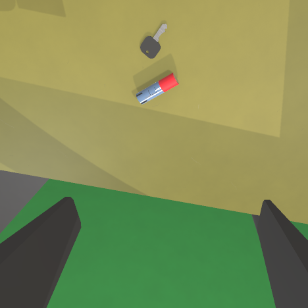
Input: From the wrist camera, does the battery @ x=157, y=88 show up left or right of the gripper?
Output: left
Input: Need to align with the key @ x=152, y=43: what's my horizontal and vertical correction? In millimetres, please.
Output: 46 millimetres left / 49 millimetres up
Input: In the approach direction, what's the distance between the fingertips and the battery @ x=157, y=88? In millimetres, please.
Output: 263 millimetres
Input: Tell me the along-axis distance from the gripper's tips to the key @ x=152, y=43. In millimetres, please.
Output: 277 millimetres
